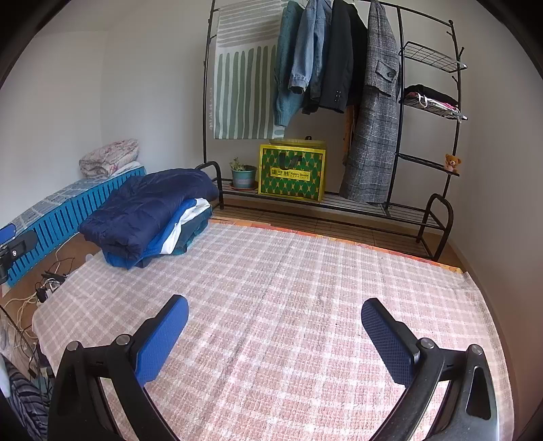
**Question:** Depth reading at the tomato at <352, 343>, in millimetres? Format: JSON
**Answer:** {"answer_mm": null}

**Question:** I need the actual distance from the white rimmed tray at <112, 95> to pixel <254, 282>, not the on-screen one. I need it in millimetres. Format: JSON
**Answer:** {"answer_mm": null}

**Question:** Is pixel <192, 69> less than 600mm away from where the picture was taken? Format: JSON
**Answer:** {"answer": false}

